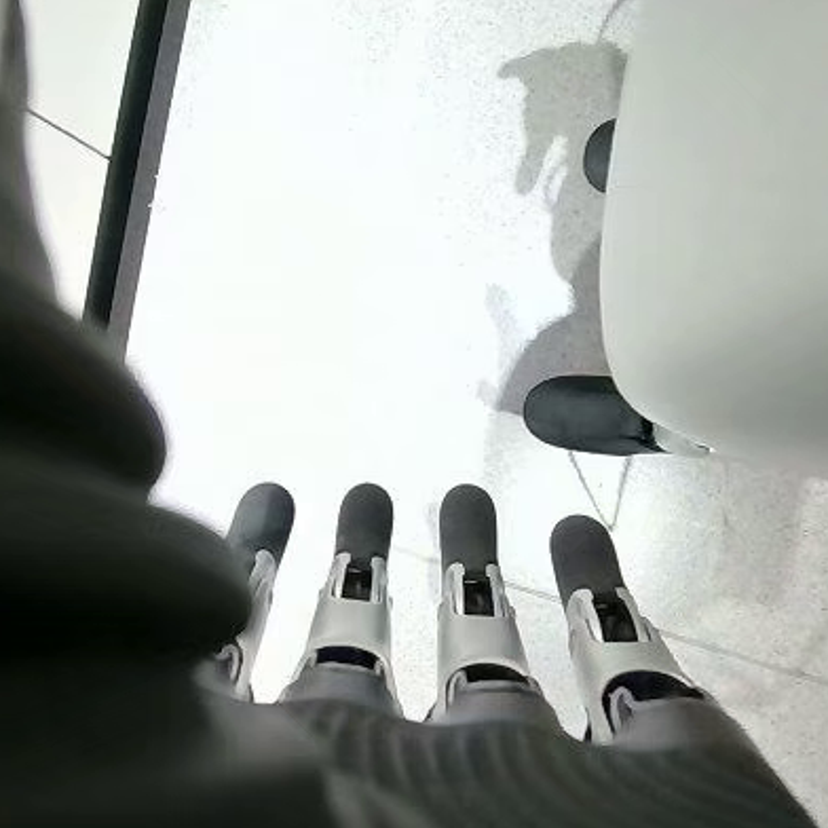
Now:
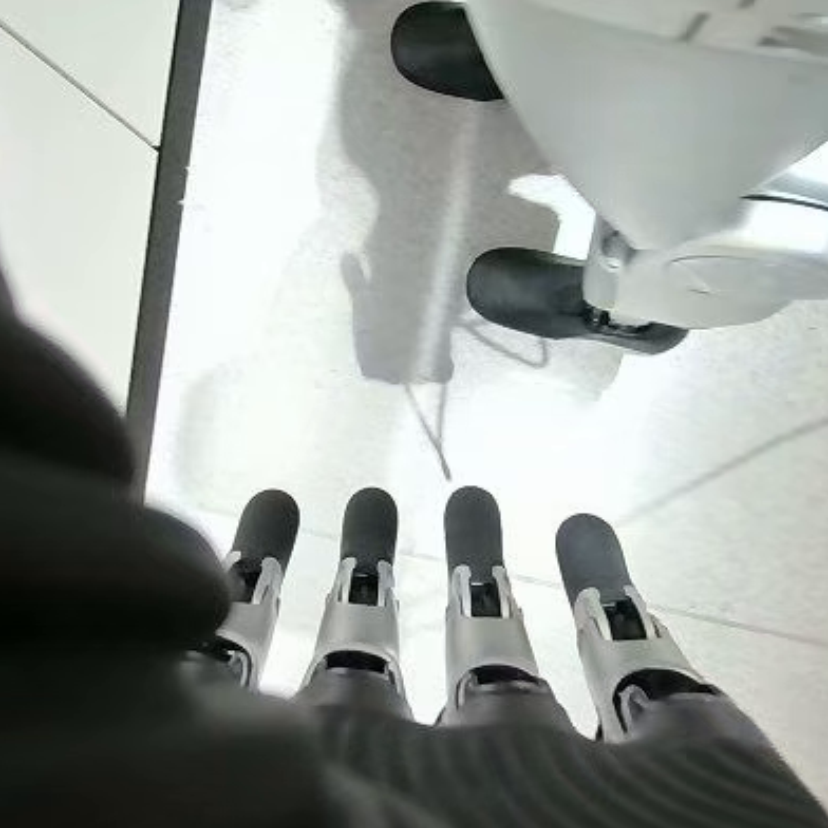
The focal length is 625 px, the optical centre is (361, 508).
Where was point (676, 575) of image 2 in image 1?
hidden
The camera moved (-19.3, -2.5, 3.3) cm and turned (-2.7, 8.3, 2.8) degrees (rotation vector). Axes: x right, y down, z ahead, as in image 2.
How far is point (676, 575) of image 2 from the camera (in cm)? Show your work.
Same point in image 1: hidden, so can't triangulate
Depth ≈ 54.8 cm
